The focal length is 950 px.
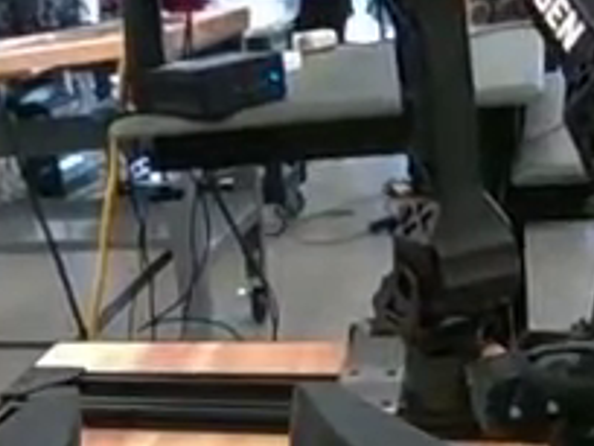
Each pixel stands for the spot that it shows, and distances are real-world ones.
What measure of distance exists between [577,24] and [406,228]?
0.222 m

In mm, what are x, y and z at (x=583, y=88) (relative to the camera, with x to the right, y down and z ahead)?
(142, -68, 525)

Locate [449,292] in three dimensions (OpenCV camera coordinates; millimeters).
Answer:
(103, 50, 699)

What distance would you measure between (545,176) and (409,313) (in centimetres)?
34.7

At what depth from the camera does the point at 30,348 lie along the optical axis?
3.085 m

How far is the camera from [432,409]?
30.27 inches

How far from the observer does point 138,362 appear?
3.200ft

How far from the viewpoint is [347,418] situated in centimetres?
9.6

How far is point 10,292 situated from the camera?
3.601 meters

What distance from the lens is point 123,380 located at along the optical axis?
924 mm

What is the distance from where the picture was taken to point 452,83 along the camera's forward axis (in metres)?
0.682

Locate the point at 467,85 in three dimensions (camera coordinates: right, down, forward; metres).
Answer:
(0.111, -0.093, 0.684)

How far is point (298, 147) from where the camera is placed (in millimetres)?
1189

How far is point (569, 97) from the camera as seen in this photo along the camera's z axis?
0.535 meters
